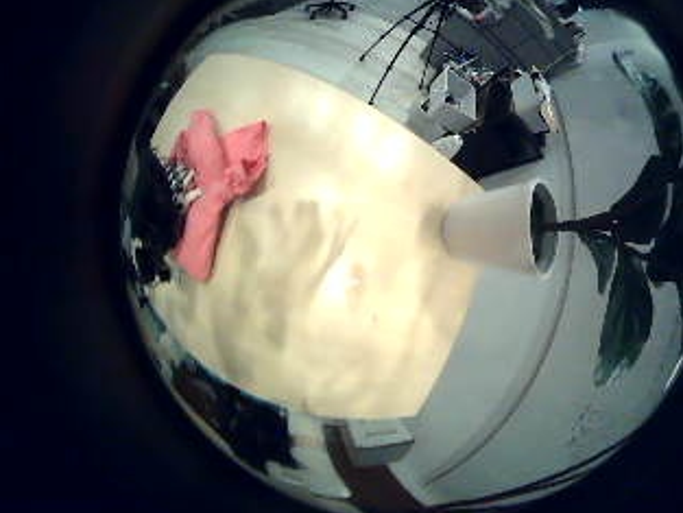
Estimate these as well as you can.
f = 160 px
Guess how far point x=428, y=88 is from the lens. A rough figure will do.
86 centimeters.
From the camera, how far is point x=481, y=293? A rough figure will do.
67 centimeters.
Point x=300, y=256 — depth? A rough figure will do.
32 centimeters.
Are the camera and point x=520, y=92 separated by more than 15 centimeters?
Yes.
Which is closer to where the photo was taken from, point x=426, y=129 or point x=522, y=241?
Point x=522, y=241.
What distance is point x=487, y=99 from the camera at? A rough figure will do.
44 centimeters.
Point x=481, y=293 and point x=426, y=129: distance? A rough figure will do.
130 centimeters.
